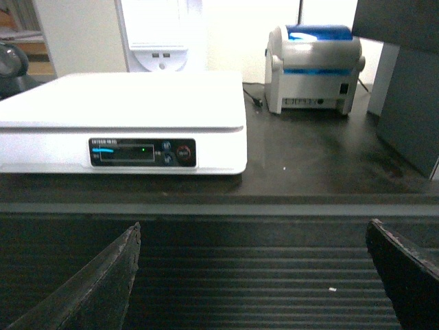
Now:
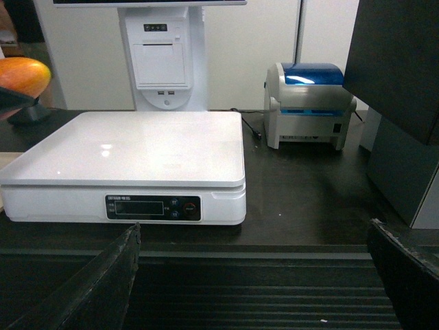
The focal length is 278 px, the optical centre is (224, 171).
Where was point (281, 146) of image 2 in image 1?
[284, 112]
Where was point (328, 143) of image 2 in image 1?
[334, 109]
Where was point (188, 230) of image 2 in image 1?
[182, 182]
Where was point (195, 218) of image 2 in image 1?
[189, 164]
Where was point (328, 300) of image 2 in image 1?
[338, 262]
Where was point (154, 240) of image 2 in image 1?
[144, 191]
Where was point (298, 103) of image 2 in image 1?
[302, 61]
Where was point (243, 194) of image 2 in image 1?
[243, 137]
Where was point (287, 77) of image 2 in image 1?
[290, 34]
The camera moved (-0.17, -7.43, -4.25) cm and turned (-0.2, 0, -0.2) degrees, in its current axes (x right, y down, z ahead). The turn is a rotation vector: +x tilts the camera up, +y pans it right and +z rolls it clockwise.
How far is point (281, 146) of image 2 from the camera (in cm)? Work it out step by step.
Match in image 1: (284, 112)
Lens distortion: small
Without the rotation = (284, 112) rotated by (0.2, 0, 0.2) degrees = (284, 111)
Disparity in y = 111 - 146 = -35 px
Pixels from centre = 111 - 171 = -60 px
Depth = (focal length * move down - pixels from centre * move ahead) / disparity = (278 * (-7.43) - (-60) * (-4.25)) / (-35) = (-2065.54 - 255) / (-35) = -2320.54 / (-35) = 66.3 cm
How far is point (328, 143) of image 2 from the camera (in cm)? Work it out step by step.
Match in image 1: (334, 109)
Lens distortion: small
Without the rotation = (334, 109) rotated by (0.2, 0, 0.2) degrees = (334, 108)
Disparity in y = 108 - 143 = -35 px
Pixels from centre = 108 - 171 = -63 px
Depth = (focal length * move down - pixels from centre * move ahead) / disparity = (278 * (-7.43) - (-63) * (-4.25)) / (-35) = (-2065.54 - 267.75) / (-35) = -2333.29 / (-35) = 66.7 cm
